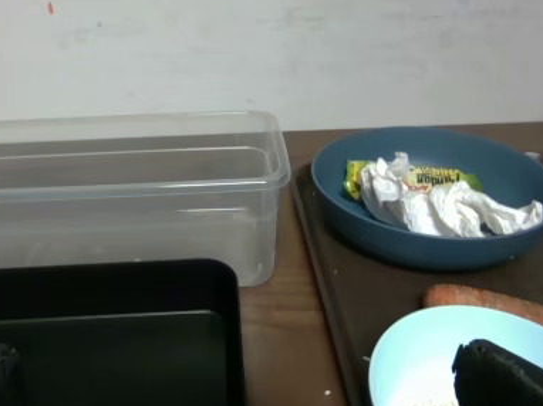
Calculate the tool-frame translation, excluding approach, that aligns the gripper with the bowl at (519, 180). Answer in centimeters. 25.3 centimeters to the right, 9.0 centimeters down.
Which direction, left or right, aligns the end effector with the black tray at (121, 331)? Left.
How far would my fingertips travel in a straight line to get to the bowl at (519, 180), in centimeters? Approximately 41.0 centimeters.
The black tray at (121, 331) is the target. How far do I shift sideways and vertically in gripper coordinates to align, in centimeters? 8.0 centimeters to the left, 14.9 centimeters down.
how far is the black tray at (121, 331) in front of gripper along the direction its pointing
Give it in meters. Approximately 0.178 meters.
